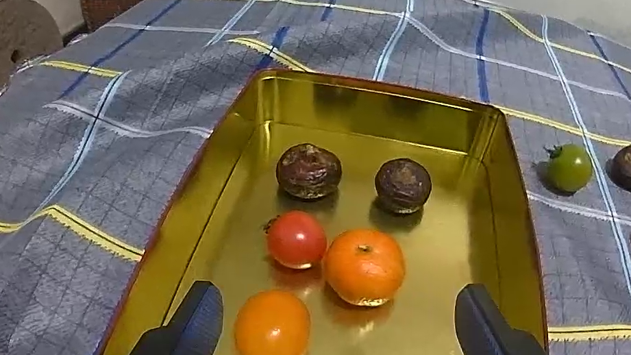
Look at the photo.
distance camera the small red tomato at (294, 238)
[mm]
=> Estimated at 213 millimetres.
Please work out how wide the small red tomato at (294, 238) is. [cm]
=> About 3.0 centimetres.
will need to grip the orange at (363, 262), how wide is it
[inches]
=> Probably around 1.6 inches.
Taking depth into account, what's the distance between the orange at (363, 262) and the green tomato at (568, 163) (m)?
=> Around 0.182 metres, point to point.
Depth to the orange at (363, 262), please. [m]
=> The orange at (363, 262) sits about 0.197 metres away.
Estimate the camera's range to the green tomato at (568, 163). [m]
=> Approximately 0.274 metres.
